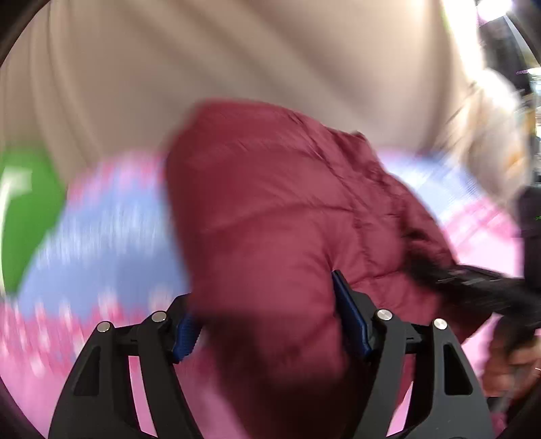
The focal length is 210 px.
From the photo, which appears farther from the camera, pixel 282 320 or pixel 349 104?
pixel 349 104

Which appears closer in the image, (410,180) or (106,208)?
(106,208)

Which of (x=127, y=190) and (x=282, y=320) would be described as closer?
(x=282, y=320)

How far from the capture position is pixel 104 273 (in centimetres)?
24.5

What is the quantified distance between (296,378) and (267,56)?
0.42 m

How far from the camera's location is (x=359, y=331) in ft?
0.22

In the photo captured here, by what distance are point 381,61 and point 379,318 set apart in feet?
1.73

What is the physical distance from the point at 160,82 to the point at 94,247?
12.26 inches

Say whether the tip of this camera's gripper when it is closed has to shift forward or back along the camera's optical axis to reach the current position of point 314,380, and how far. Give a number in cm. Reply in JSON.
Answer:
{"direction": "back", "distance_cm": 6.8}

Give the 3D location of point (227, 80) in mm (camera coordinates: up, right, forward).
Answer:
(252, -75, 300)

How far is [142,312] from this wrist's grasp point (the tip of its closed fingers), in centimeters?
21.4

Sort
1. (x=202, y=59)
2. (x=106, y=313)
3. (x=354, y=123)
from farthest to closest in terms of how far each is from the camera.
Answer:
(x=354, y=123)
(x=202, y=59)
(x=106, y=313)

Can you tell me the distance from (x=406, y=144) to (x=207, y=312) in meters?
0.73

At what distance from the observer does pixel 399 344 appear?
53mm

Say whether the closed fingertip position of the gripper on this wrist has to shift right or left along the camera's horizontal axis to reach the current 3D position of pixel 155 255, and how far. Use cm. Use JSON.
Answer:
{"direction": "left", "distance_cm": 18.2}

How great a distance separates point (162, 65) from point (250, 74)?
15.8 cm

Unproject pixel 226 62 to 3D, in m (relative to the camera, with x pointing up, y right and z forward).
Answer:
(0.276, -0.076, 0.273)

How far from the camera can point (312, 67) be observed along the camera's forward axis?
0.31 m

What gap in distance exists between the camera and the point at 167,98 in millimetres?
290

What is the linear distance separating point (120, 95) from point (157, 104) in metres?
0.08

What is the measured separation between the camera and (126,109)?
0.892 feet

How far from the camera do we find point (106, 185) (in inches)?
12.18

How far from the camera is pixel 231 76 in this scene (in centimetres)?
29.7

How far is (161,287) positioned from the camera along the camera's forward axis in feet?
0.84

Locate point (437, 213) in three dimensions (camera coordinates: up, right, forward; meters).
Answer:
(0.023, 0.423, 0.403)

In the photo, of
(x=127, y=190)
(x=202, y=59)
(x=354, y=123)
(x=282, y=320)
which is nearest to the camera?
(x=282, y=320)

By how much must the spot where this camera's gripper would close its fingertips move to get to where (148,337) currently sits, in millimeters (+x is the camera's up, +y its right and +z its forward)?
(-7, -44, -73)
